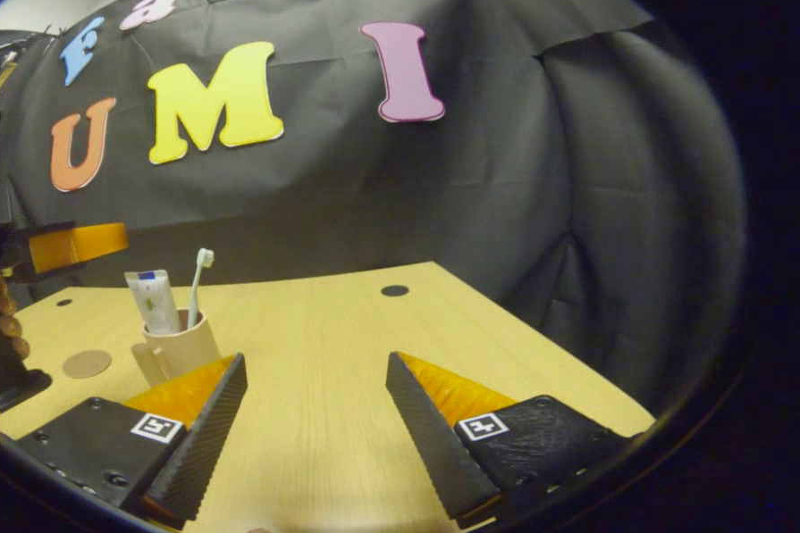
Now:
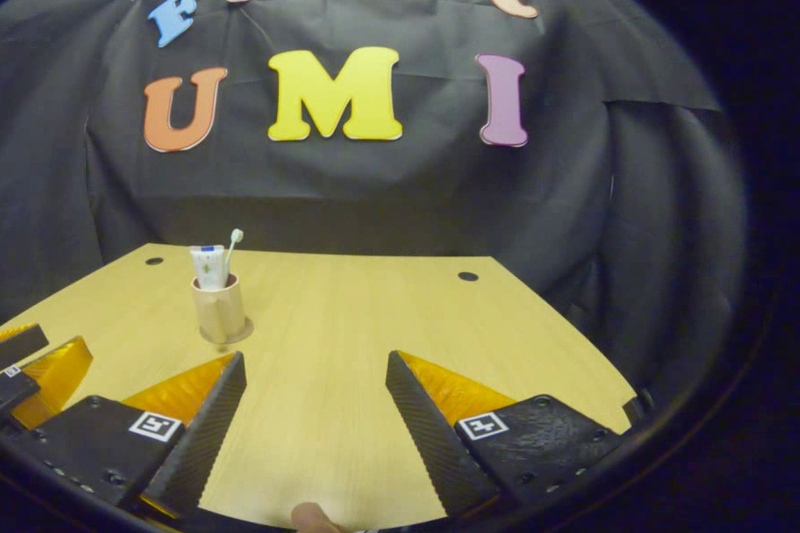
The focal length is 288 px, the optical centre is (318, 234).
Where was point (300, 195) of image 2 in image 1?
[185, 220]
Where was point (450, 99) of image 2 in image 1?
[336, 80]
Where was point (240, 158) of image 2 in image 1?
[127, 188]
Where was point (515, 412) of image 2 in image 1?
on the gripper
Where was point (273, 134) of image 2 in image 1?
[153, 157]
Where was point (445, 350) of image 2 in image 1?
[325, 405]
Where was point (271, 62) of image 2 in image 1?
[150, 83]
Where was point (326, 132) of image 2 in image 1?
[203, 145]
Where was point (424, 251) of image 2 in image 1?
[340, 265]
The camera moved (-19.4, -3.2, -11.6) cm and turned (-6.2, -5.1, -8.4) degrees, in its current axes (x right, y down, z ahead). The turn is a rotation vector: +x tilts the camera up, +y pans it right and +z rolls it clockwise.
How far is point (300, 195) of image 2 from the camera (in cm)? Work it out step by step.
Match in image 1: (185, 220)
Lens distortion: too large to triangulate
Depth ≈ 75.5 cm
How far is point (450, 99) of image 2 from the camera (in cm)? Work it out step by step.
Match in image 1: (336, 80)
Lens distortion: too large to triangulate
Depth ≈ 62.2 cm
